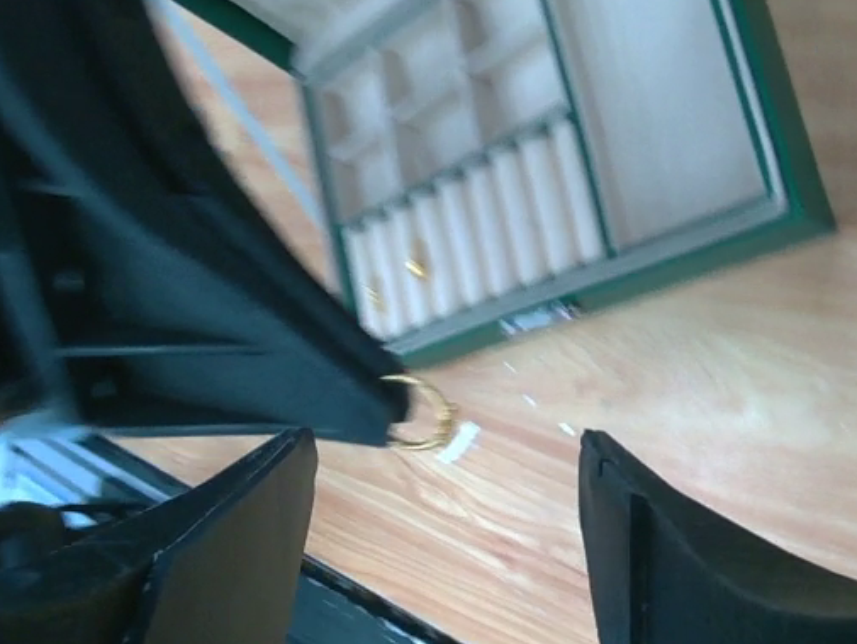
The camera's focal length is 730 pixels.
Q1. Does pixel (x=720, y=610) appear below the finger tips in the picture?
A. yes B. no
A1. A

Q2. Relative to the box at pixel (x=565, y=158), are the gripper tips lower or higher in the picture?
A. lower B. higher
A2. A

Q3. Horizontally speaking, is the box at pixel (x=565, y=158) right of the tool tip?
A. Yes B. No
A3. A

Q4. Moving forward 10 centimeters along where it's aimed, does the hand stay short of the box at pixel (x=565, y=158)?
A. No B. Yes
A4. B

